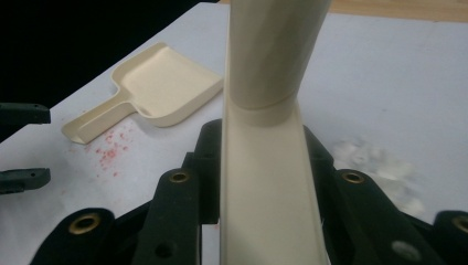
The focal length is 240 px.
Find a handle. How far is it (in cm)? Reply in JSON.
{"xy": [83, 129], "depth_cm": 27.3}
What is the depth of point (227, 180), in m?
0.08
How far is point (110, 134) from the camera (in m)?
0.28
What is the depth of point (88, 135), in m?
0.28
